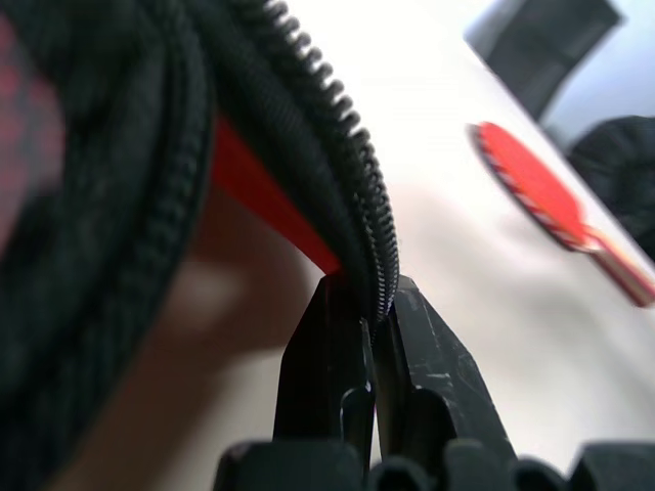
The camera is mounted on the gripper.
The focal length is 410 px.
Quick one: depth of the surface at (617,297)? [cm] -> 37.5 cm
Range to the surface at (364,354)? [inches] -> 2.5 in
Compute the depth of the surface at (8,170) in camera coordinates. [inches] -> 2.9 in
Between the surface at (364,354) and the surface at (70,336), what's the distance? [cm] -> 4.3 cm
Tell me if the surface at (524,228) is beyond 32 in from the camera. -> No
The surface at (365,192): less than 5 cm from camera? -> No
